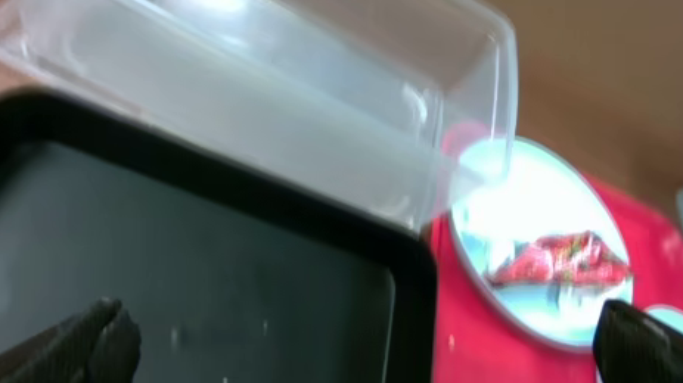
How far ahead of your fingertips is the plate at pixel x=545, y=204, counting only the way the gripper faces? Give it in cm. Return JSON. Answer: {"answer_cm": 30.6}
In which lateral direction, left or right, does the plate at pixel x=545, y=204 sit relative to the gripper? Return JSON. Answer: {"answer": "right"}
